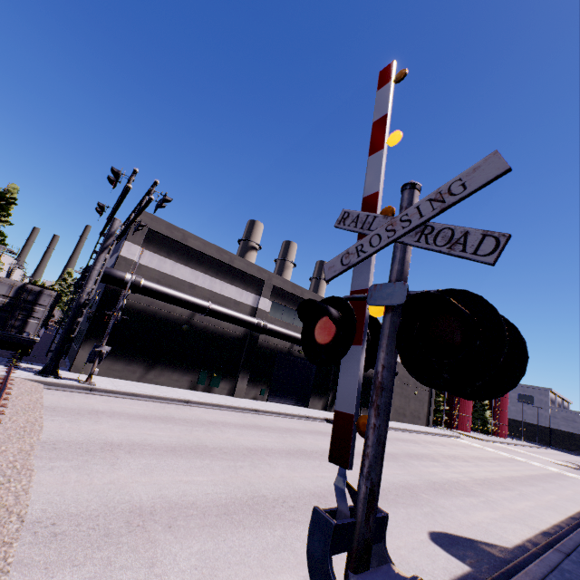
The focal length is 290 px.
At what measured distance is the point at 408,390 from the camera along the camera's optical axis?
130ft

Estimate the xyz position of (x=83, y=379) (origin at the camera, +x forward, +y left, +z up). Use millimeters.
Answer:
(15695, 11158, -4831)

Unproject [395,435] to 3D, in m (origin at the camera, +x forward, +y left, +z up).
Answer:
(26.19, -9.53, -13.13)

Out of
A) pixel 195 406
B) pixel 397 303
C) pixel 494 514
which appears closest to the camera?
pixel 397 303

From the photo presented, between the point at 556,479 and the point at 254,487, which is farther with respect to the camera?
the point at 556,479

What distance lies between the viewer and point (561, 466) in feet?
116

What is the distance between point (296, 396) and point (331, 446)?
26.4 meters

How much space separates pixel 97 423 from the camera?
1003 centimetres

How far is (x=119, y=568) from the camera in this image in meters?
4.17

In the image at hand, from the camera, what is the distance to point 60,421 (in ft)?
30.7

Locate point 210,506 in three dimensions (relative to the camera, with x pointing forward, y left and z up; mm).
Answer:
(6473, 1770, -4824)

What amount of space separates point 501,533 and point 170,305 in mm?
20123

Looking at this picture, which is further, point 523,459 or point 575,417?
point 575,417

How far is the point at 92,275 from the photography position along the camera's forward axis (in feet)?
51.4

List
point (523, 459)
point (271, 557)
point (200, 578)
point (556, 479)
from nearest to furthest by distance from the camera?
1. point (200, 578)
2. point (271, 557)
3. point (556, 479)
4. point (523, 459)

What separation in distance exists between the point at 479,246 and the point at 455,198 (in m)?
0.54

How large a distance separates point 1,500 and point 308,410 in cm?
2347

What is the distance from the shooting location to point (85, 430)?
30.1ft

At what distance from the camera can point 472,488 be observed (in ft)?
45.6

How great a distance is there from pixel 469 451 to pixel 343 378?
3301cm

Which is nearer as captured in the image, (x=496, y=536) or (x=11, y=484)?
(x=11, y=484)

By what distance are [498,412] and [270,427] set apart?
73.3 metres

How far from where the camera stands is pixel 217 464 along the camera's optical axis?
8992mm
